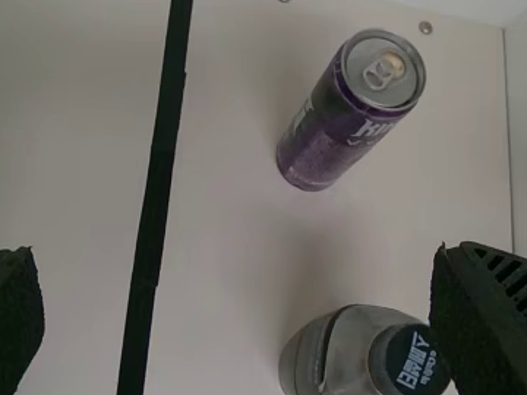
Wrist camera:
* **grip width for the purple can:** 5 cm
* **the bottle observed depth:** 30 cm
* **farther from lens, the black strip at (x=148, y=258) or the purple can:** the black strip
